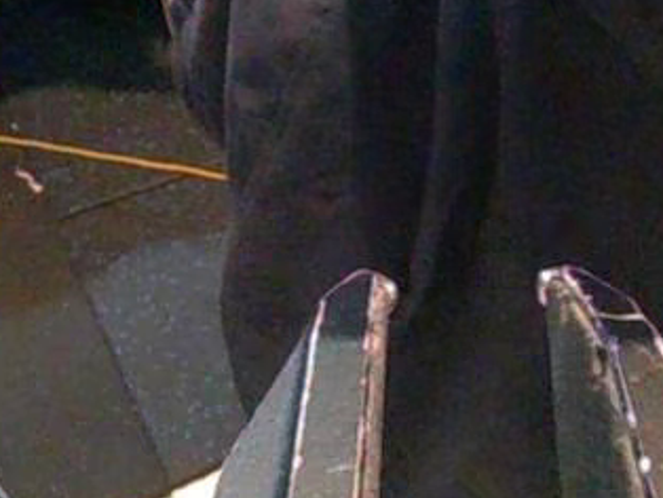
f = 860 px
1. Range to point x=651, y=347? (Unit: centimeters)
8.5 cm
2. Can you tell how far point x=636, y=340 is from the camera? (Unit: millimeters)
86 mm
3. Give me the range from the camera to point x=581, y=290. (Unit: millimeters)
101 mm
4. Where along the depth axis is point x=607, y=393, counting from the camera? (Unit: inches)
3.3 in
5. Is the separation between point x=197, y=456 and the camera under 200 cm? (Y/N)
Y
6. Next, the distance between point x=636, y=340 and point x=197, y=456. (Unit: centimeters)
93.4 cm
